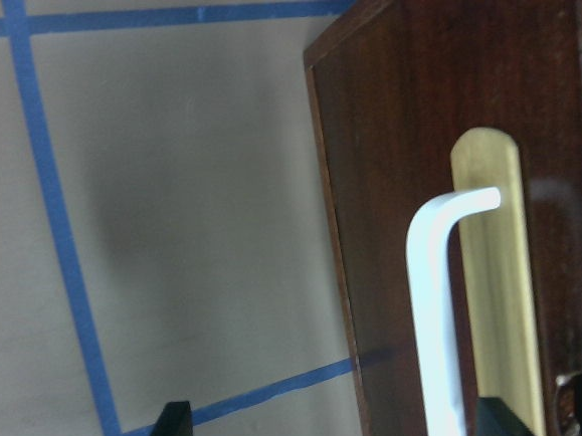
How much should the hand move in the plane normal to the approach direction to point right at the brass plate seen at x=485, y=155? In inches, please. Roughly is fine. 2 inches to the right, 3 inches up.
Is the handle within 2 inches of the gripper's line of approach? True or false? False.
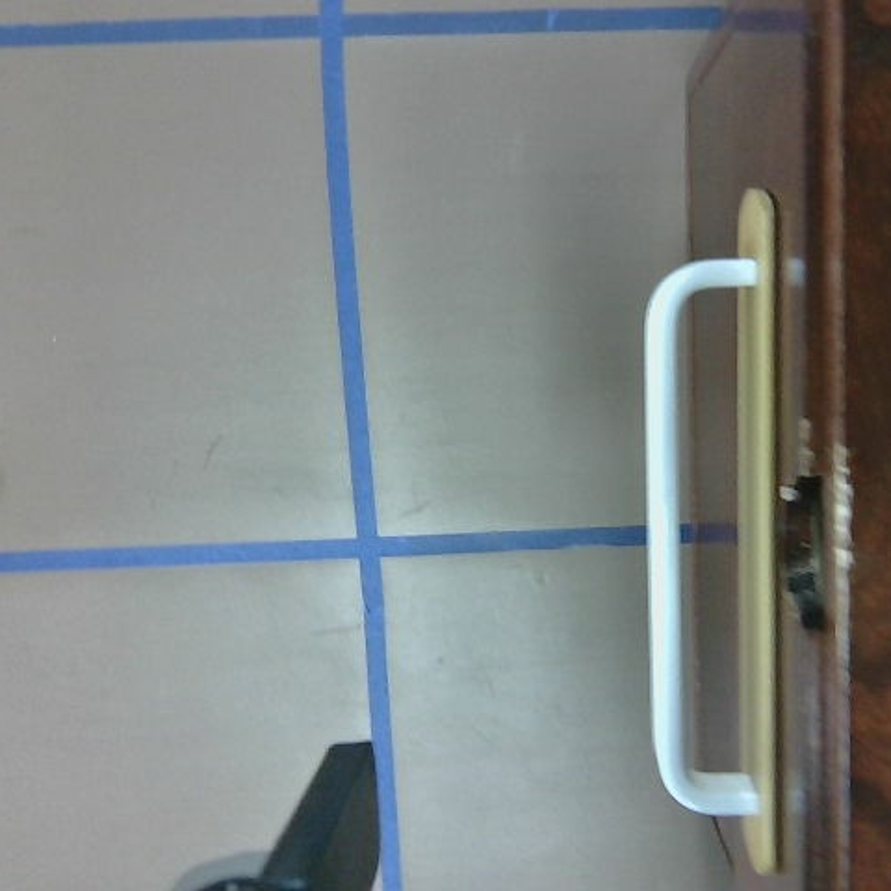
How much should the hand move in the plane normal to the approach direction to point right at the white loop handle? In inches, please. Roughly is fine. 1 inch to the right, 3 inches down.
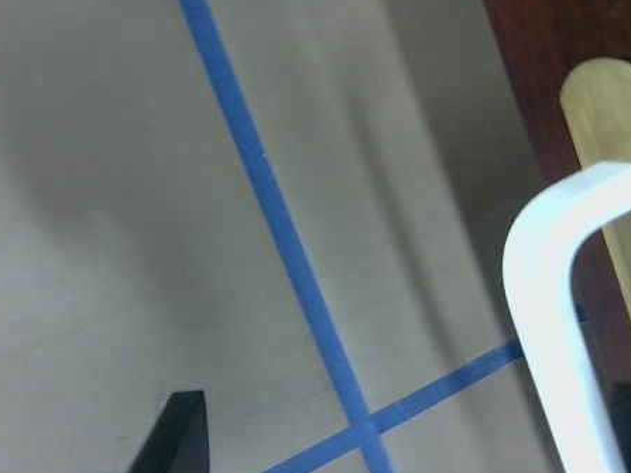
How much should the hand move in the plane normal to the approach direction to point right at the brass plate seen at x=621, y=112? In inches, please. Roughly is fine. 2 inches to the right, 3 inches up.
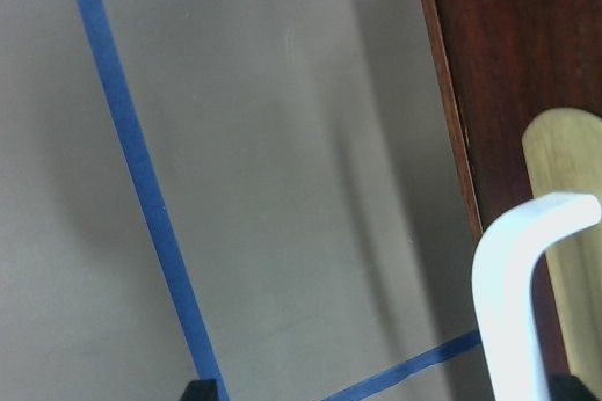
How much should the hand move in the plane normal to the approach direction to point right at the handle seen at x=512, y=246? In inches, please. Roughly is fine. 1 inch to the right, 2 inches up.
